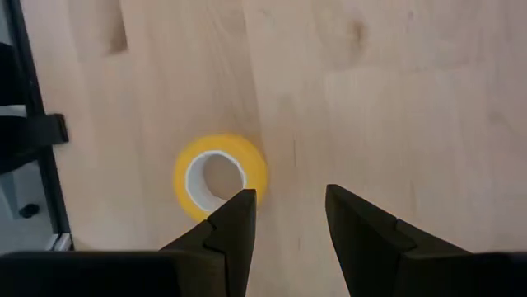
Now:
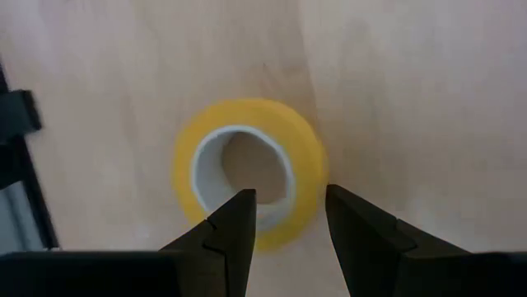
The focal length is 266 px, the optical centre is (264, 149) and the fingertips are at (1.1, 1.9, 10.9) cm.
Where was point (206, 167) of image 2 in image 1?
[194, 176]
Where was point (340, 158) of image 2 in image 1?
[276, 172]
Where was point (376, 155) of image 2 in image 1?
[297, 171]
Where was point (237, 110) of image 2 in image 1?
[215, 143]
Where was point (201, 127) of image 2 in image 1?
[193, 151]
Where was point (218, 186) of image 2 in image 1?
[201, 189]
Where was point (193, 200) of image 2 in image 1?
[188, 199]
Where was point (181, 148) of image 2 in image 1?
[180, 164]
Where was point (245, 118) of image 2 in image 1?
[221, 146]
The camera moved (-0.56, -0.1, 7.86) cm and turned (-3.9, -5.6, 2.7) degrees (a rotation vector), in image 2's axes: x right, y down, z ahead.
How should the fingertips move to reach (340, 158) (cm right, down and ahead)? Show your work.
In image 1: (276, 172)
Lens distortion: small
Without the rotation = (276, 172) rotated by (3.9, 5.6, -2.7) degrees = (303, 153)
Shift in x = 303 - 340 = -37 px
Pixels from centre = 303 - 264 = 39 px
Depth = (focal length × move right - pixels from centre × move ahead) / shift = (266 × (-0.56) - 39 × 7.86) / (-37) = (-148.96 - 306.54) / (-37) = -455.5 / (-37) = 12.3 cm
Right of the camera = (x - centre x) × depth / focal length = (340 - 264) × 12.3 / 266 = 3.5 cm
Down from the camera = (y - centre y) × depth / focal length = (158 - 149) × 12.3 / 266 = 0.4 cm
From the fingertips = (right, down, depth) - fingertips = (3.5, 0.4, 12.3) - (1.1, 1.9, 10.9) = (2.4, -1.5, 1.4) cm
Is that point where the fingertips would close? no
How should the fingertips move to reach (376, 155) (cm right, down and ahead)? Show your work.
In image 1: (297, 171)
Lens distortion: small
Without the rotation = (297, 171) rotated by (3.9, 5.6, -2.7) degrees = (324, 151)
Shift in x = 324 - 376 = -52 px
Pixels from centre = 324 - 264 = 60 px
Depth = (focal length × move right - pixels from centre × move ahead) / shift = (266 × (-0.56) - 60 × 7.86) / (-52) = (-148.96 - 471.6) / (-52) = -620.56 / (-52) = 11.9 cm
Right of the camera = (x - centre x) × depth / focal length = (376 - 264) × 11.9 / 266 = 5.0 cm
Down from the camera = (y - centre y) × depth / focal length = (155 - 149) × 11.9 / 266 = 0.3 cm
From the fingertips = (right, down, depth) - fingertips = (5.0, 0.3, 11.9) - (1.1, 1.9, 10.9) = (3.9, -1.6, 1.0) cm
Is that point where the fingertips would close? maybe
